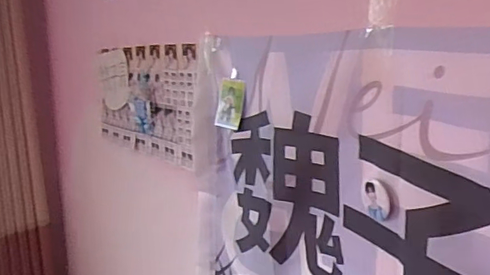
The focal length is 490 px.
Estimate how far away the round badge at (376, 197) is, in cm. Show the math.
Opposite edges: (373, 179), (381, 221)
Real span ≈ 5.7 cm
Apparent span = √((381 − 373)² + (221 − 179)²) = 43 px
Distance = focal length × real span ÷ apparent span = 490 × 5.7 ÷ 43 = 65.0 cm
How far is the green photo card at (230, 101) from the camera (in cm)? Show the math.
Opposite edges: (234, 78), (226, 128)
Real span ≈ 9.3 cm
Apparent span = √((234 − 226)² + (128 − 78)²) = 51 px
Distance = focal length × real span ÷ apparent span = 490 × 9.3 ÷ 51 = 89.4 cm
